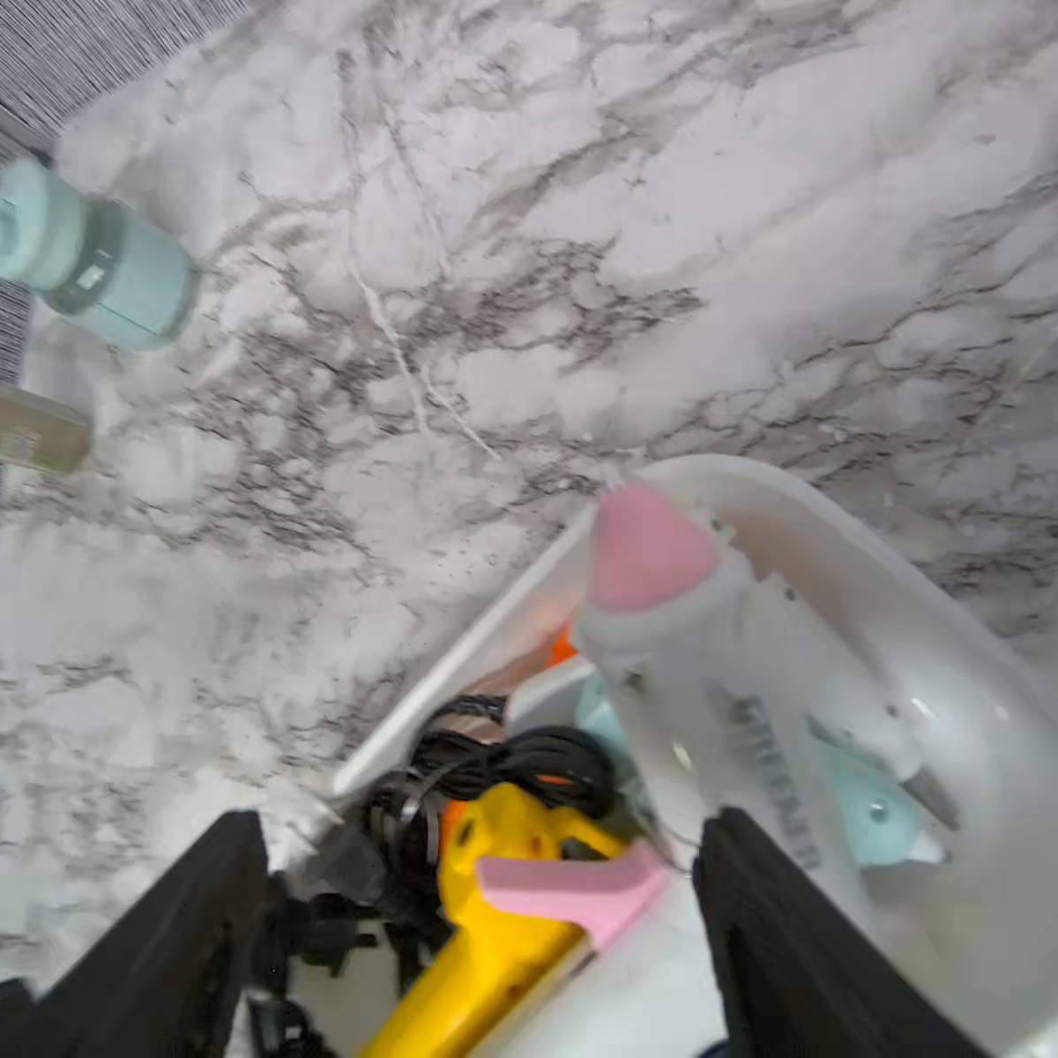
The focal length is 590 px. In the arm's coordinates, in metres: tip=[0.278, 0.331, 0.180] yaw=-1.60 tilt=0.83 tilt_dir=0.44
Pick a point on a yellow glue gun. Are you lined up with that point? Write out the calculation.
Yellow glue gun: pixel (504, 949)
Spot straight below the gripper: (622, 774)
Error right in the picture ≈ -0.025 m
Error up in the picture ≈ -0.038 m
Picture right, in the arm's axes = (cos(yaw), sin(yaw)) = (cos(-1.60), sin(-1.60)) = (-0.029, -1.000)
Picture up, in the arm's axes = (-sin(yaw), cos(yaw)) = (1.000, -0.029)
Move = error right × picture right + error up × picture up = -0.025 × (-0.029, -1.000) + (-0.038) × (1.000, -0.029) = (-0.037, 0.026) m
Target = tip + move = (0.278, 0.331) + (-0.037, 0.026) = (0.241, 0.357) m
Length of the move = √((-0.037)² + 0.026²) = 0.045 m
Lined up (within 0.02 m)? 0.045 ≥ 0.02, so no
